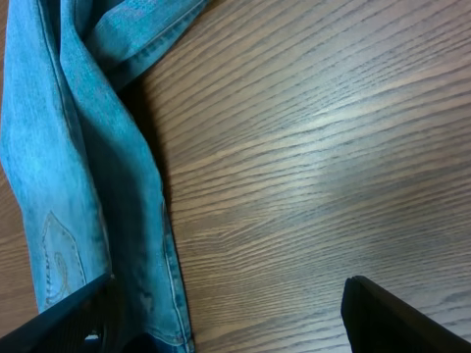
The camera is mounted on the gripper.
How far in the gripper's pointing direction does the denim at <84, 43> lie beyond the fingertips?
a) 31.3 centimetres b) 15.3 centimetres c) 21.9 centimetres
c) 21.9 centimetres

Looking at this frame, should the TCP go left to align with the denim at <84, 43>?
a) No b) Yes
b) Yes

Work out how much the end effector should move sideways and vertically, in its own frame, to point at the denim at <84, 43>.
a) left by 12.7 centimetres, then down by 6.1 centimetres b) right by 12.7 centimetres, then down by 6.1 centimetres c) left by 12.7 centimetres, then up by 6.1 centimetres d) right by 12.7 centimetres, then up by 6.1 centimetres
c) left by 12.7 centimetres, then up by 6.1 centimetres

